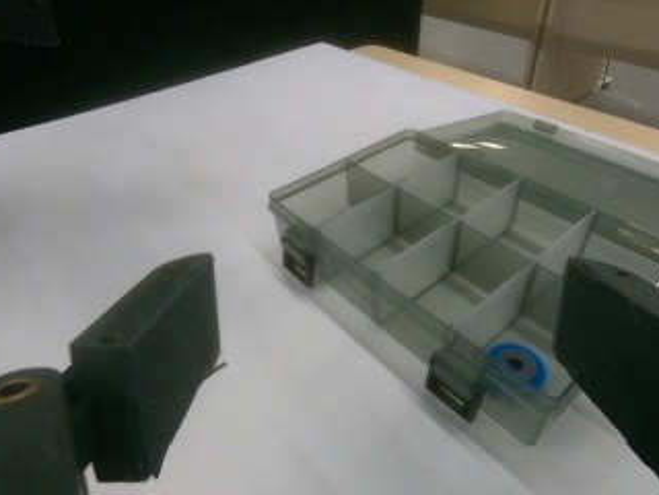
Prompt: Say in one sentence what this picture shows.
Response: An open, see-through grey plastic organizer with compartments sits on a white surface, with a round blue object in its nearest corner and two dark gripper fingers in the foreground.

Prompt: How far does the box @ <445, 238> lie from the point of view of this shot, in millimeters?
Response: 249 mm.

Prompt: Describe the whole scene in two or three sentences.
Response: A translucent grey divided case lies open on a white sheet that covers much of a table with a light wood edge. One compartment near the front holds a blue ring-like object with a dark centre, and dark gripper fingers enter from the left and right. The background is black on the left and beige on the right.

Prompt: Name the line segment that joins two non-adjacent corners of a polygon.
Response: It is called a diagonal.

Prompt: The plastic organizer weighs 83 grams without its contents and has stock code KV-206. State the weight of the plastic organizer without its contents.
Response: It weighs 83 grams without its contents.

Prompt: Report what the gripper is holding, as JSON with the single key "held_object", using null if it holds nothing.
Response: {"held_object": null}

